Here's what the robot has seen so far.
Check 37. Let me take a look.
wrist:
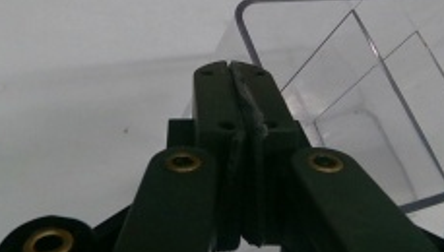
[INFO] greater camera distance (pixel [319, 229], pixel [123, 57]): Pixel [123, 57]
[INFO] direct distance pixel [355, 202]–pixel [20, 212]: 14.0cm
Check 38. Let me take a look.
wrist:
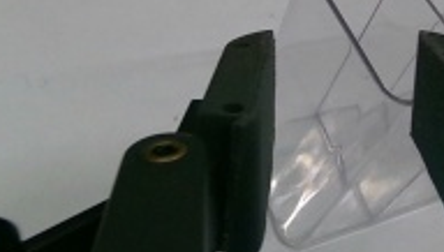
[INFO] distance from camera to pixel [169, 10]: 26.7cm
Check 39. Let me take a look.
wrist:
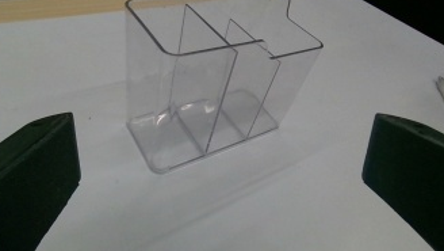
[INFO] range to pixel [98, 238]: 16.9cm
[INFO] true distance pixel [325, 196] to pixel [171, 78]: 15.4cm
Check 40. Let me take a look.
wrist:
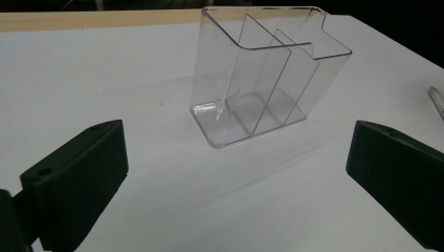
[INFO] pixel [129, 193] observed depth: 16.5cm
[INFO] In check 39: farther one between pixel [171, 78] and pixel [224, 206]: Pixel [224, 206]
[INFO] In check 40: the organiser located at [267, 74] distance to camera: 16.2cm
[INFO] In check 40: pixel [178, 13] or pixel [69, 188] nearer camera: Pixel [69, 188]
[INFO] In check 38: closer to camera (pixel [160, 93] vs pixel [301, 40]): Pixel [301, 40]
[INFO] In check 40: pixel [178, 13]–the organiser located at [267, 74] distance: 33.7cm
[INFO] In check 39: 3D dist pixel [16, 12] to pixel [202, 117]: 30.9cm
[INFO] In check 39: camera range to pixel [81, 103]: 23.7cm
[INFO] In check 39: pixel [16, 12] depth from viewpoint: 33.7cm
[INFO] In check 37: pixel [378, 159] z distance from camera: 23.2cm
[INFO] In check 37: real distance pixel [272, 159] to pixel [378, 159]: 16.4cm
